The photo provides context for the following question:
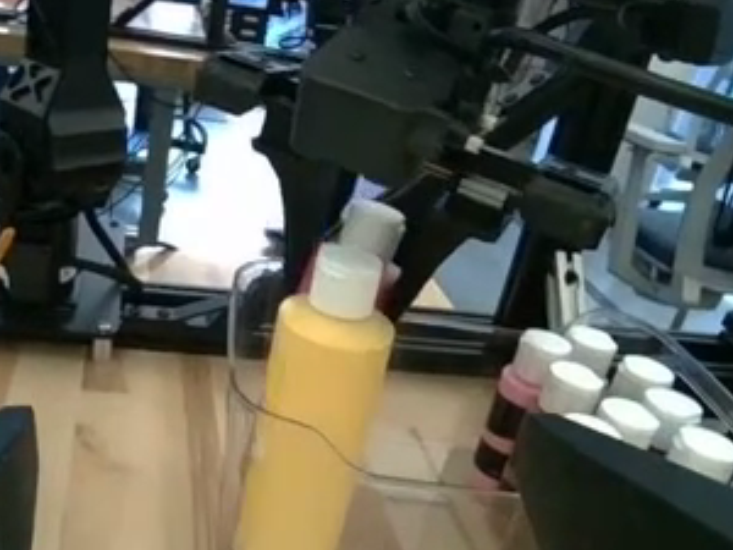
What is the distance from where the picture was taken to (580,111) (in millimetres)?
545

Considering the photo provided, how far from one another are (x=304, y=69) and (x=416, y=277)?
0.112 m

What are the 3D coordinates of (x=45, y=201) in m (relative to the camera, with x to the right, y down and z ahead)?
(-0.202, -0.047, 0.476)

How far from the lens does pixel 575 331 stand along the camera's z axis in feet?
1.515

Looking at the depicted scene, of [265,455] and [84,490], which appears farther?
[84,490]

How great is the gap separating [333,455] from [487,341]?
292 mm

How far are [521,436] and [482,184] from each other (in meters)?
0.217

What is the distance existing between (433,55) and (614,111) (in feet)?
0.932

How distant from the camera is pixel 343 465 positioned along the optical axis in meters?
0.351

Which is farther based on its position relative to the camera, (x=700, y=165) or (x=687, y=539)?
(x=700, y=165)

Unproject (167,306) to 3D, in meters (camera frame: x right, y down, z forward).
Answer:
(-0.151, 0.024, 0.583)

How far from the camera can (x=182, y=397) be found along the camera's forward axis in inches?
19.79

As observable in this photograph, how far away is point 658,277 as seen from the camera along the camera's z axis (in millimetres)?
2152

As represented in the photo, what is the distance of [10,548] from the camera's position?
0.242 feet

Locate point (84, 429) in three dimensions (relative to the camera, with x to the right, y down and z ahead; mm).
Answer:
(-168, 91, 447)

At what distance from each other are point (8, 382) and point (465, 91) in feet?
1.115

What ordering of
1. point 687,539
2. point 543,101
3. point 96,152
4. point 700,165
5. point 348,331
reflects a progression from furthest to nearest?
point 700,165 → point 543,101 → point 96,152 → point 348,331 → point 687,539

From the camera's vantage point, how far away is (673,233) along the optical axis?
6.921 ft

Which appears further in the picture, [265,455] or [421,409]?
[421,409]

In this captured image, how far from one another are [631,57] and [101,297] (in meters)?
0.384

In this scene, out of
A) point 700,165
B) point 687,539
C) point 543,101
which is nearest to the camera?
point 687,539

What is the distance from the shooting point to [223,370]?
544 mm

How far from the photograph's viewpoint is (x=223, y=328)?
0.561 m
